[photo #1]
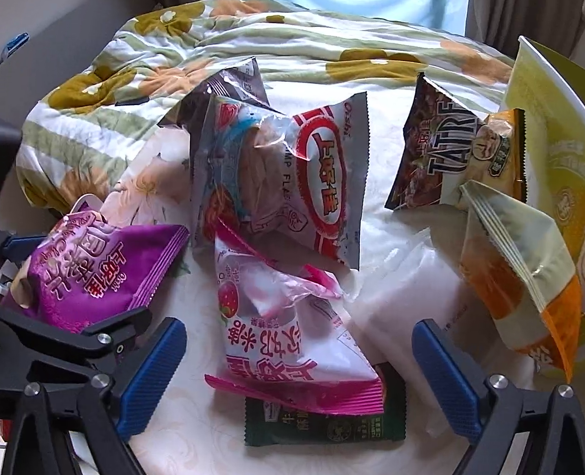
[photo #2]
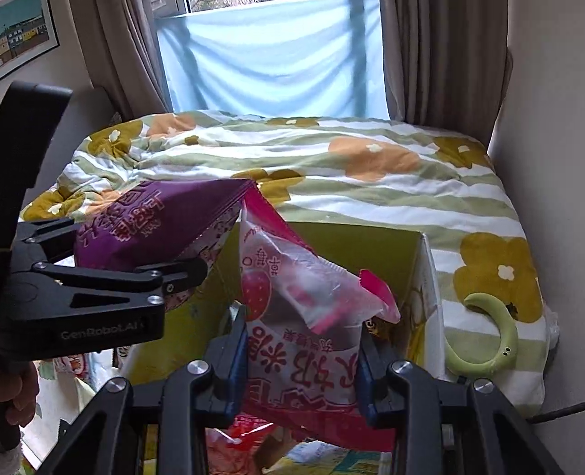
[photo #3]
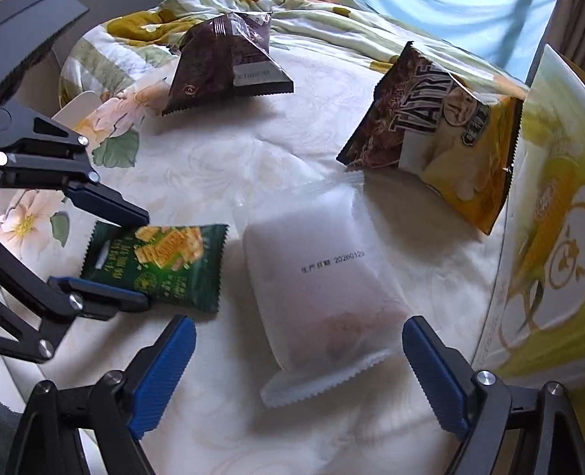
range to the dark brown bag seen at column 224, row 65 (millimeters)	201
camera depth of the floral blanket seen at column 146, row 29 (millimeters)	666
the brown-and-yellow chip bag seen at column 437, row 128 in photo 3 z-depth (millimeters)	147
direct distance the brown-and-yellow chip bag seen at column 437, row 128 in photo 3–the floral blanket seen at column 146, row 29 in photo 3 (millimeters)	1031
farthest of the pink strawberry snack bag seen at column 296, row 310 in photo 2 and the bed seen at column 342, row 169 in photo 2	bed
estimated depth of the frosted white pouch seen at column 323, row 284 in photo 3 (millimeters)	114
